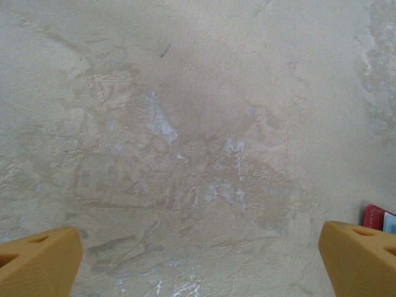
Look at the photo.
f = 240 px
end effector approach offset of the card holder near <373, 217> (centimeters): 7.3
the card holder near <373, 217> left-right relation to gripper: right
